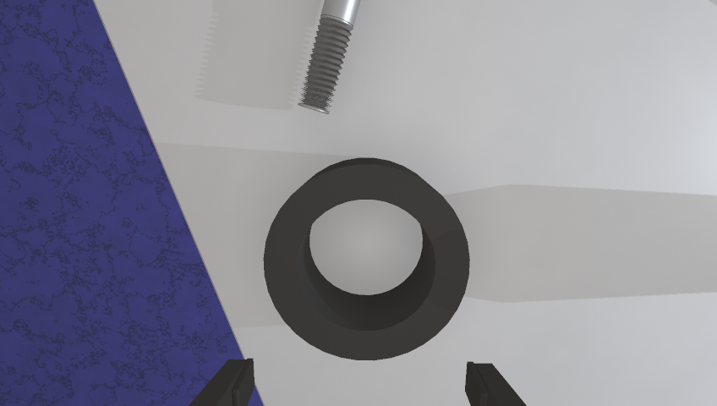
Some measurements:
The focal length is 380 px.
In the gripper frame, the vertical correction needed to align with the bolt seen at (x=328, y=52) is 5 inches up.
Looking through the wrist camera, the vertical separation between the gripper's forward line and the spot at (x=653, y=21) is 5 inches up.
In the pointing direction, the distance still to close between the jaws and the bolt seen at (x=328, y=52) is 5 inches.
